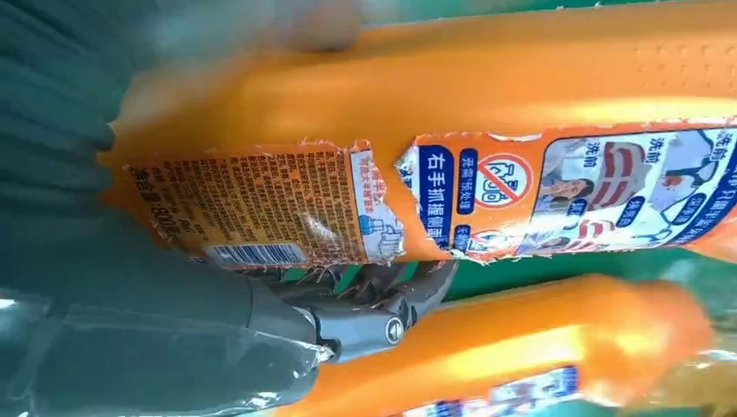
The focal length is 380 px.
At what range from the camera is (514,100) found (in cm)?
9.3

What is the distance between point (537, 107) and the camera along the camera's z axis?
0.092m

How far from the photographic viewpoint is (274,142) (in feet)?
0.324

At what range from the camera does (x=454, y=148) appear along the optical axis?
0.097 meters

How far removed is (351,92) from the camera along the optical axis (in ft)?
0.317

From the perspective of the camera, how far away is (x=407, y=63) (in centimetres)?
9.6

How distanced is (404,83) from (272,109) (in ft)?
0.114

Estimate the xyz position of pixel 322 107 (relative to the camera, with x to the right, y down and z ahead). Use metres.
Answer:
(-0.012, -0.027, 0.097)

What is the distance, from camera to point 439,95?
3.75 inches

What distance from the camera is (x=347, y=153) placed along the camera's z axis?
10.0cm

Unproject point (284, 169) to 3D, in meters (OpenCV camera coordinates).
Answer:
(-0.023, -0.011, 0.102)

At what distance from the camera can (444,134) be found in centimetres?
9.6

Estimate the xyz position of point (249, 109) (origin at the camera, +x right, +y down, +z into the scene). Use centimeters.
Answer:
(-3.1, -2.7, 9.7)
